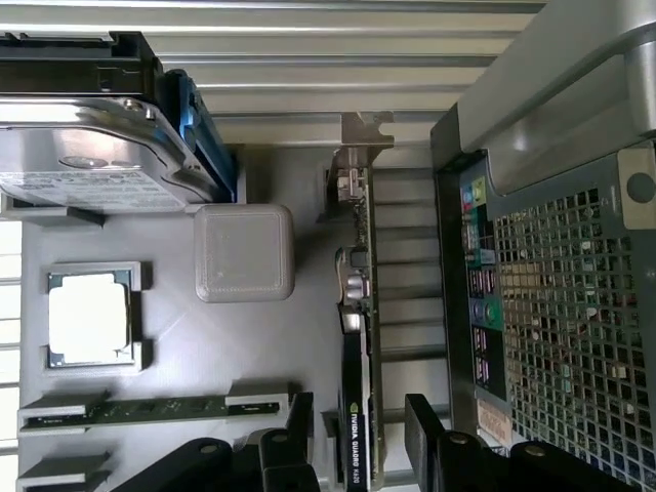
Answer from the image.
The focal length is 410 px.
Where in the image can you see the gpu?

[353, 337]

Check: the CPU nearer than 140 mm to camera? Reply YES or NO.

NO

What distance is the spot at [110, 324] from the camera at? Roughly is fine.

The camera is 233 mm from the spot at [110, 324].

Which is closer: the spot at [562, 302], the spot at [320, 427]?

Should be the spot at [562, 302].

